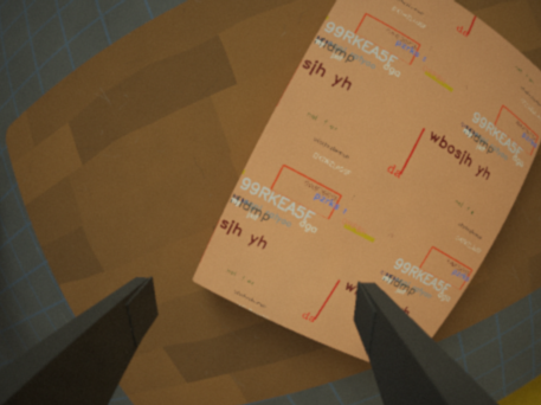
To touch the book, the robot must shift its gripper six centimetres to the right, five centimetres up and three centimetres forward.
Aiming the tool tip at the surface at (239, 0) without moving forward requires one centimetre to the left and fourteen centimetres up.
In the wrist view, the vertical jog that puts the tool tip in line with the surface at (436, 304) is two centimetres down.
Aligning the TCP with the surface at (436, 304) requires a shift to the right.
